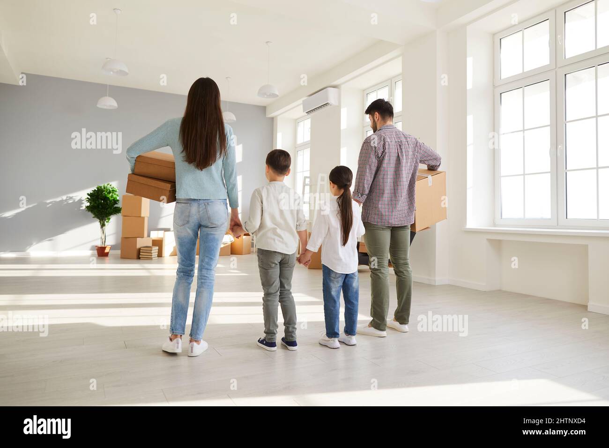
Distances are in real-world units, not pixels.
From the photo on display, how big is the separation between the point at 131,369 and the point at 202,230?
682mm

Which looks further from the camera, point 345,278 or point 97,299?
point 97,299

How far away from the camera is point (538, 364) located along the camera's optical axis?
6.50 feet

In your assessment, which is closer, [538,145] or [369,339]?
[369,339]

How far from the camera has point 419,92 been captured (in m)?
4.78

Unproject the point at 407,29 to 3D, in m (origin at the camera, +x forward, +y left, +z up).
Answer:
(4.57, -1.10, 2.08)

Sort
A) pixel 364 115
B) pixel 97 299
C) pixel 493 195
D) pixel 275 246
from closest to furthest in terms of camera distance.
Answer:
1. pixel 275 246
2. pixel 97 299
3. pixel 493 195
4. pixel 364 115

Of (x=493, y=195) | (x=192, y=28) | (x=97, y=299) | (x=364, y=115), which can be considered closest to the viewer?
(x=97, y=299)

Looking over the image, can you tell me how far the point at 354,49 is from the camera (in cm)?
590

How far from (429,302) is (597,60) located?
2.40 meters

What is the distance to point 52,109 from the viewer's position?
23.9 feet

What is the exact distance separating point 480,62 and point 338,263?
132 inches

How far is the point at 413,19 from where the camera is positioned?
14.5ft

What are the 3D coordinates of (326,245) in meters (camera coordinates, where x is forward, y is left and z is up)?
(2.23, -0.11, -0.11)

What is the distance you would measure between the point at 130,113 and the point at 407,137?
21.7 feet

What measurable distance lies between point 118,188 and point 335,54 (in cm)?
452

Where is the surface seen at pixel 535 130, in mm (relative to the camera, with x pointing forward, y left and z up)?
(4016, -2166, 880)

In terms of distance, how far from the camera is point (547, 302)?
11.5 ft

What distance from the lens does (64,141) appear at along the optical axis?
291 inches

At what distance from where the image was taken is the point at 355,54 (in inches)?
239

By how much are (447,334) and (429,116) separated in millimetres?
2829

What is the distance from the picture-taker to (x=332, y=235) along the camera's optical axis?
2.21m

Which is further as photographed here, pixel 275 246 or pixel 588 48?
pixel 588 48
